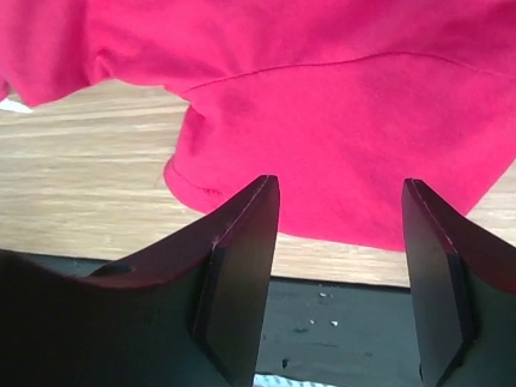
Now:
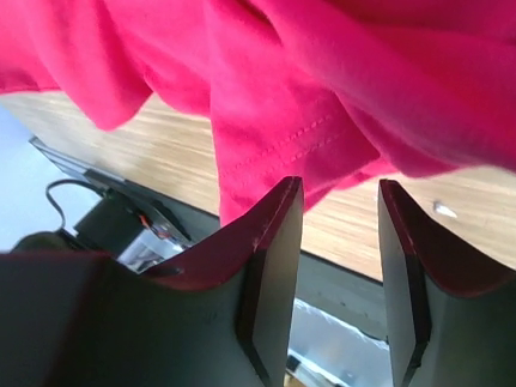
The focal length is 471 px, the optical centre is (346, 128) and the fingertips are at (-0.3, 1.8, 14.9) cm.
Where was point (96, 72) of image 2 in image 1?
[43, 44]
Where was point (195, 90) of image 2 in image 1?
[160, 60]
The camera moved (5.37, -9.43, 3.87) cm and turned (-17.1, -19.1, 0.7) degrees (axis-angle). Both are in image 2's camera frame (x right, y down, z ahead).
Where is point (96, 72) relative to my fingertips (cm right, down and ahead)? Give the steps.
Same point in image 1: (43, 44)
Lens distortion: small
With the camera's turn undone = (43, 44) rotated by (17.1, 19.1, -0.7) degrees = (213, -88)
Parallax in y = -88 − 72 = -160 px
Pixels from centre = -88 − 128 = -216 px
Depth = (focal length × move down − pixels from centre × move ahead) / parallax = (471 × (-9.43) − (-216) × 3.87) / (-160) = (-4441.53 − (-835.92)) / (-160) = -3605.61 / (-160) = 22.5 cm
Right of the camera ≈ -12.1 cm
Down from the camera ≈ -2.7 cm
Offset = (right, down, depth) − fingertips = (-12.1, -2.7, 22.5) − (-0.3, 1.8, 14.9) = (-11.8, -4.5, 7.6) cm
Would the fingertips close on that exact spot? no
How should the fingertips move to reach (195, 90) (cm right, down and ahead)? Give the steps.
Same point in image 1: (160, 60)
Lens distortion: small
With the camera's turn undone = (160, 60) rotated by (17.1, 19.1, -0.7) degrees = (317, -83)
Parallax in y = -83 − 90 = -173 px
Pixels from centre = -83 − 128 = -211 px
Depth = (focal length × move down − pixels from centre × move ahead) / parallax = (471 × (-9.43) − (-211) × 3.87) / (-173) = (-4441.53 − (-816.57)) / (-173) = -3624.96 / (-173) = 21.0 cm
Right of the camera = (x − centre x) × depth / focal length = (195 − 346) × 21.0 / 471 = -6.7 cm
Down from the camera = (y − centre y) × depth / focal length = (90 − 128) × 21.0 / 471 = -1.7 cm
Offset = (right, down, depth) − fingertips = (-6.7, -1.7, 21.0) − (-0.3, 1.8, 14.9) = (-6.4, -3.5, 6.1) cm
Would the fingertips close on that exact spot? no
